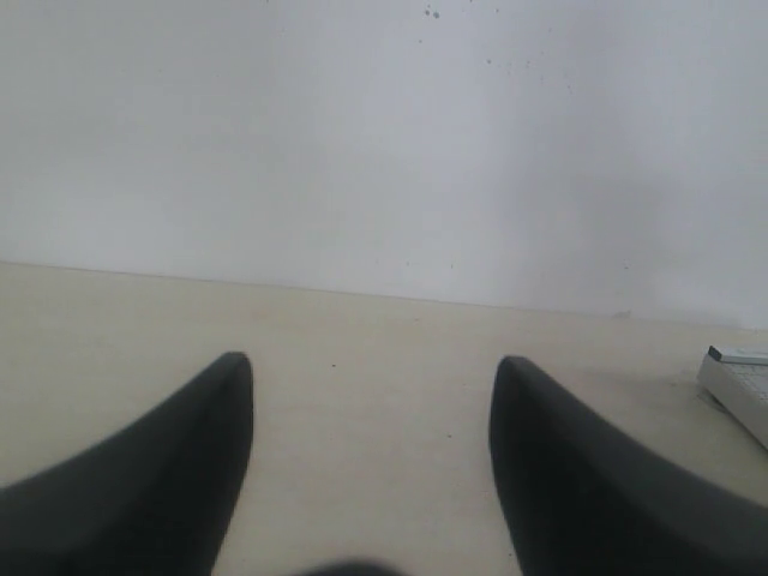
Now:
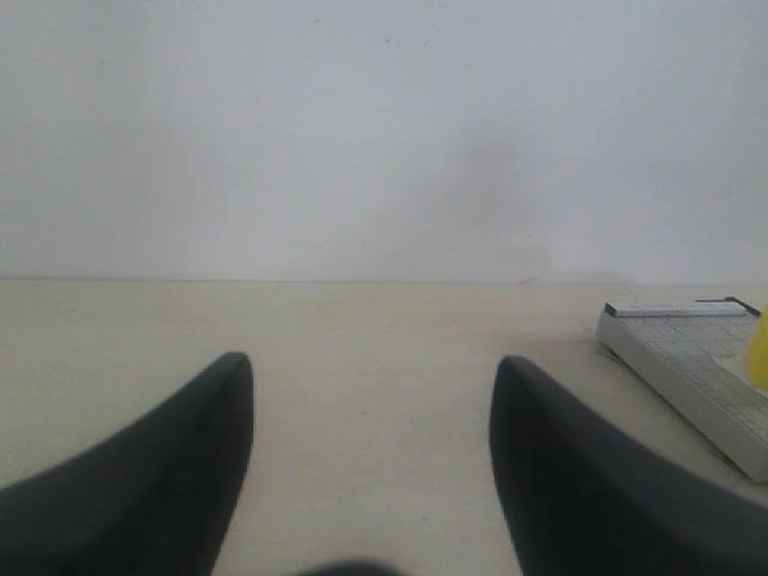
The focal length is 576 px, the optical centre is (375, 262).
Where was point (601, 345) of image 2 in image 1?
[703, 390]
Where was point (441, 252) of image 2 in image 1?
[530, 278]
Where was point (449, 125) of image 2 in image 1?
[549, 149]
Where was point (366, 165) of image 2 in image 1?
[460, 185]
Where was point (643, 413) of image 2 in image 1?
[748, 468]
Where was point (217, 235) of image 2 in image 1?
[310, 246]
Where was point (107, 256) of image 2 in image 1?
[208, 259]
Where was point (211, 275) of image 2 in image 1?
[301, 284]
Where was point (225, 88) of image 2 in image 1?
[329, 105]
